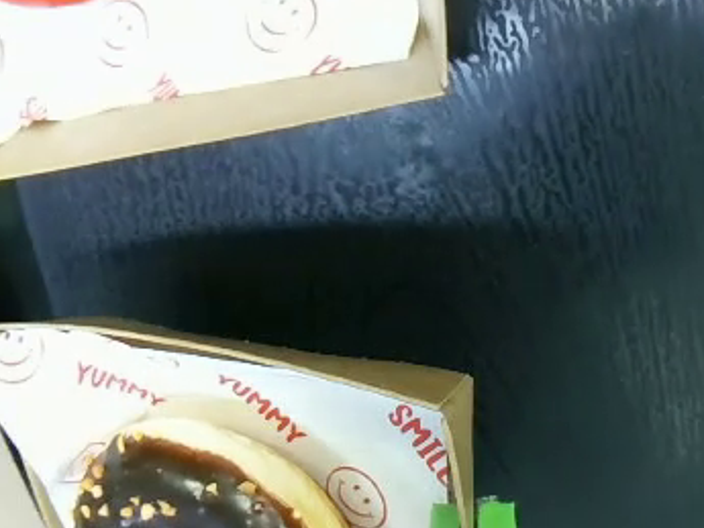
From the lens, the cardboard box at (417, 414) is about 14.6 centimeters away.
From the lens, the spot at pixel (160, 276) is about 21.3 centimeters away.
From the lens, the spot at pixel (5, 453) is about 27.5 centimeters away.
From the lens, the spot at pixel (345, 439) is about 15.2 centimeters away.
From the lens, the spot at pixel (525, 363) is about 19.6 centimeters away.
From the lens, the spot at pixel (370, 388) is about 14.8 centimeters away.
